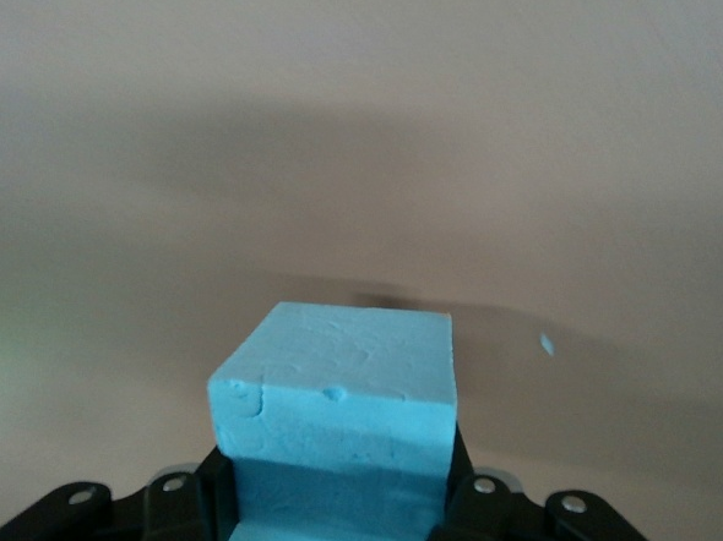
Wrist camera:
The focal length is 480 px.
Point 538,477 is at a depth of 0.22m.
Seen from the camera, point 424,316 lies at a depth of 0.16m.
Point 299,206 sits 0.20m from the camera.
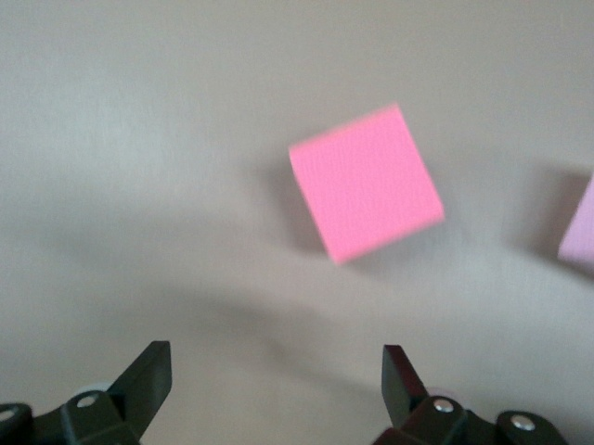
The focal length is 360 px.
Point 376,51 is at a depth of 0.24m.
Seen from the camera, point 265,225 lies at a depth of 0.24m.
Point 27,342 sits 0.24m from the camera.
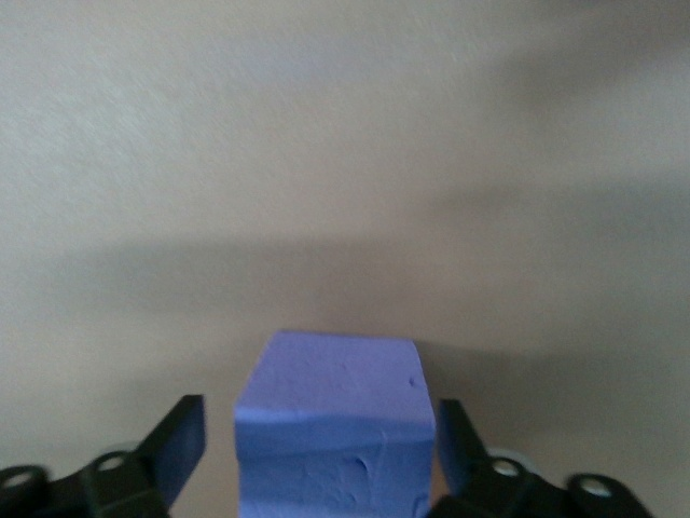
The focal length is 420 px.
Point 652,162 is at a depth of 0.15m.
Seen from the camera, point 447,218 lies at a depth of 0.16m.
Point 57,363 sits 0.19m from the camera.
